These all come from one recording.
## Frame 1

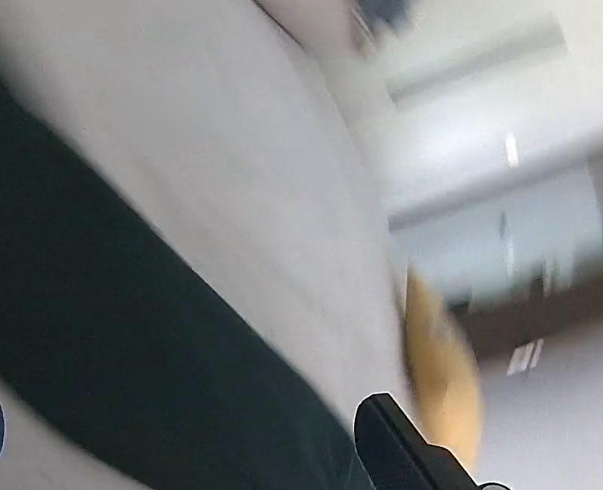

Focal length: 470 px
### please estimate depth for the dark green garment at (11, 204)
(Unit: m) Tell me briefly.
Close to 0.17 m.

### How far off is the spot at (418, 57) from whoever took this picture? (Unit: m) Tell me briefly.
Roughly 2.21 m from the viewpoint.

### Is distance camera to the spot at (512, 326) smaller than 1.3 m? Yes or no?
no

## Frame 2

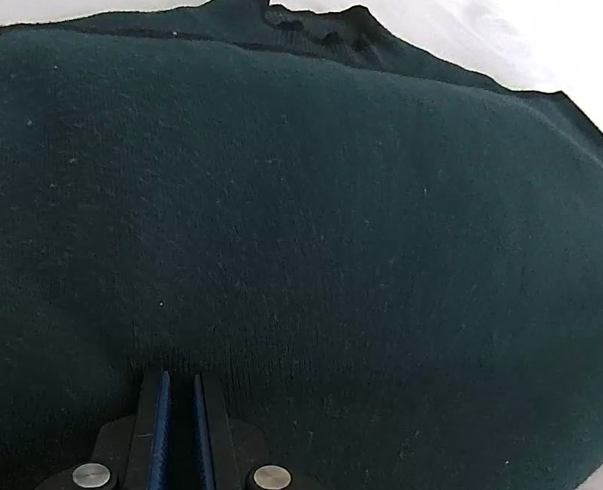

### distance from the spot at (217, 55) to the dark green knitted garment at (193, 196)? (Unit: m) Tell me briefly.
~0.07 m

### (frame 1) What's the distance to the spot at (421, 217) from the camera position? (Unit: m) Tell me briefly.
Close to 3.14 m.

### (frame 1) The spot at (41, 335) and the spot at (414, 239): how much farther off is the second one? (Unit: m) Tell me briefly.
Estimated 3.65 m.

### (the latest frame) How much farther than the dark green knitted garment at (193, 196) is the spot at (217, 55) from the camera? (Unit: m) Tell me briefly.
0.04 m, approximately.

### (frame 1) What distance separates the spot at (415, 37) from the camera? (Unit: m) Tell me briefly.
2.17 m.

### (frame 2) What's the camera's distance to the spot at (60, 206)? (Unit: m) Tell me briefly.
0.12 m or so.

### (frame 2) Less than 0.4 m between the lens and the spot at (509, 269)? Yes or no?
yes

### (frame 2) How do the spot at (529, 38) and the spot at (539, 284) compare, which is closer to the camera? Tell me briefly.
The nearer one is the spot at (539, 284).

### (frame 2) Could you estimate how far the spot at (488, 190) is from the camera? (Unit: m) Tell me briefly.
It's about 0.20 m away.

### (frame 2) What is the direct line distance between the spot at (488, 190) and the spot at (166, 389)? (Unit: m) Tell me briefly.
Roughly 0.16 m.

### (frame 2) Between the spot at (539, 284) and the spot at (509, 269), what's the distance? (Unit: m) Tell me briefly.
About 0.02 m apart.

